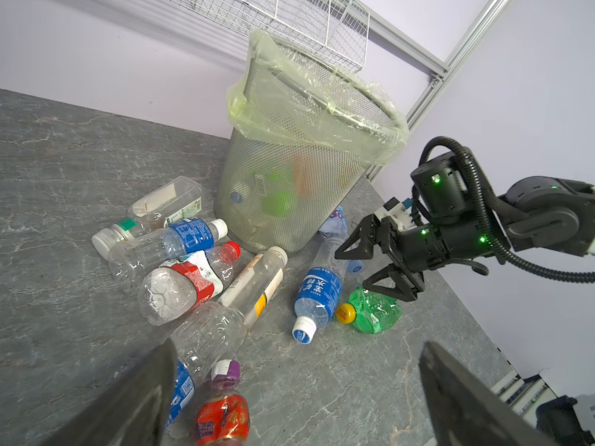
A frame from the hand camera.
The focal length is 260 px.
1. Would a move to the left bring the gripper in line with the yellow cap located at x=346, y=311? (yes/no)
no
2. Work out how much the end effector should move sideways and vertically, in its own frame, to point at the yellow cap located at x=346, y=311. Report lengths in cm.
You'd move 9.5 cm right and 23.7 cm down.
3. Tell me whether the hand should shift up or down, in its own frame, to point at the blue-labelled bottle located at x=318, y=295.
It's down.
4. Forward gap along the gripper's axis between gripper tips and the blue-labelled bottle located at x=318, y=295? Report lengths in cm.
Roughly 24.1 cm ahead of the tips.
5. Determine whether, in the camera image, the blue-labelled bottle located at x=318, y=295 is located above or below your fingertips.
In the camera image, the blue-labelled bottle located at x=318, y=295 is above the fingertips.
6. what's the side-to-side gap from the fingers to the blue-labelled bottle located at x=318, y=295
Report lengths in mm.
It comes to 46 mm right.
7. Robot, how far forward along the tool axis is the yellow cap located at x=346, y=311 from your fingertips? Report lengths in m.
Around 0.250 m forward.
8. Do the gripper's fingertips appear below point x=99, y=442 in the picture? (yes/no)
No.
